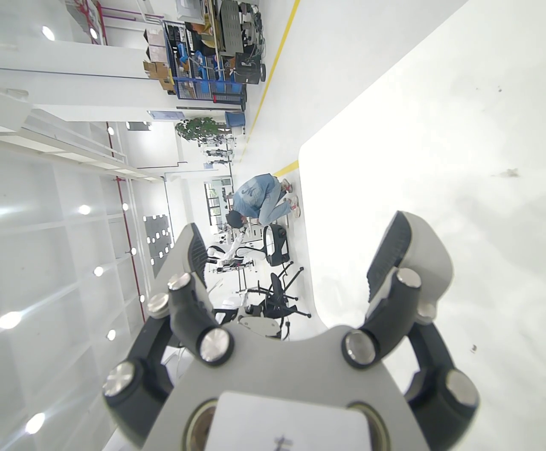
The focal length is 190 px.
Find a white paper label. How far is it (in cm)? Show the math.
Position in the image: (247, 422)
Edge pixels: (213, 421), (367, 421)
Size in pixels = 367 − 213 = 154 px
Real size ≈ 3.5 cm
Distance from the camera = focal length × real size / size in pixels = 190 × 3.5 / 154 = 4.3 cm
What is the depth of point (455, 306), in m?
0.240
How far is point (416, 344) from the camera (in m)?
0.075
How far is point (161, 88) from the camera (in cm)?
428.2
